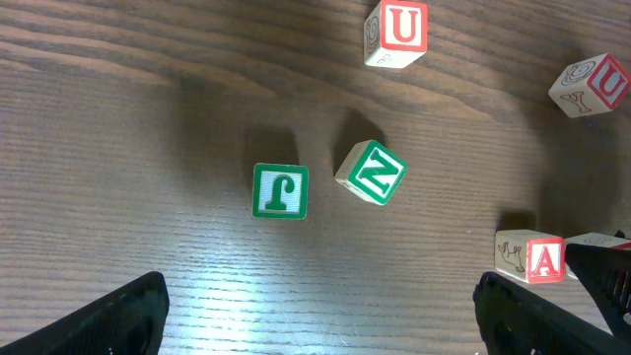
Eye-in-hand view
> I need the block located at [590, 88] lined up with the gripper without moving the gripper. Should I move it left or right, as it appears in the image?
left
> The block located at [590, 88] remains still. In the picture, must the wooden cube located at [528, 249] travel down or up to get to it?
up
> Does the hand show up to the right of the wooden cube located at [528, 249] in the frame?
Nope.
